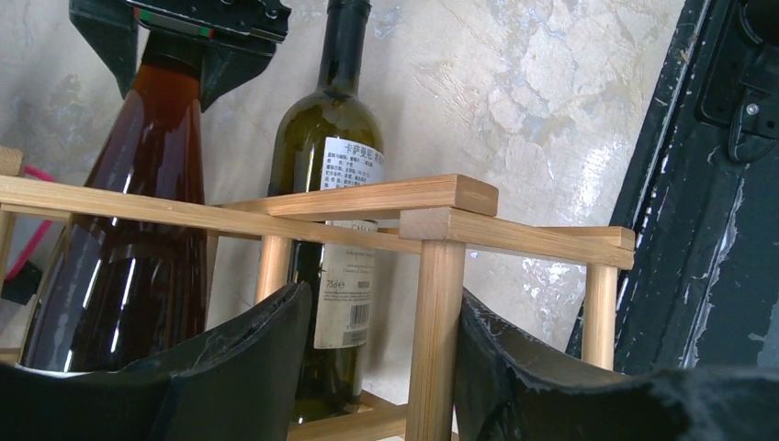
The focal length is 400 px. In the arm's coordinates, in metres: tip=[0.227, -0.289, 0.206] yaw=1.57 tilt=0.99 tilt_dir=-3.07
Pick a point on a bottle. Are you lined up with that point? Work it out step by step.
Bottle: at (328, 149)
Where the gripper would land if lowered straight down: (407, 288)
Gap right in the image ~ -0.039 m
Gap up in the image ~ 0.083 m
Image right, in the arm's axes = (cos(yaw), sin(yaw)) = (cos(1.57), sin(1.57)) = (0.001, 1.000)
Image up, in the arm's axes = (-sin(yaw), cos(yaw)) = (-1.000, 0.001)
Move = gap right * image right + gap up * image up = -0.039 * (0.001, 1.000) + 0.083 * (-1.000, 0.001) = (-0.083, -0.039) m
New position = tip + move = (0.227, -0.289) + (-0.083, -0.039) = (0.144, -0.328) m
Distance to move = sqrt((-0.083)**2 + (-0.039)**2) = 0.092 m
Lined up (within 0.02 m)? 0.092 >= 0.02, so no
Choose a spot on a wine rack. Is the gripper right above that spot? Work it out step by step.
Wine rack: at (445, 206)
Where the gripper would land if lowered straight down: (407, 288)
Gap right in the image ~ 0.025 m
Gap up in the image ~ 0.023 m
Image right, in the arm's axes = (cos(yaw), sin(yaw)) = (cos(1.57), sin(1.57)) = (0.001, 1.000)
Image up, in the arm's axes = (-sin(yaw), cos(yaw)) = (-1.000, 0.001)
Move = gap right * image right + gap up * image up = 0.025 * (0.001, 1.000) + 0.023 * (-1.000, 0.001) = (-0.023, 0.025) m
New position = tip + move = (0.227, -0.289) + (-0.023, 0.025) = (0.204, -0.264) m
Distance to move = sqrt((-0.023)**2 + 0.025**2) = 0.034 m
Lined up (within 0.02 m)? 0.034 >= 0.02, so no
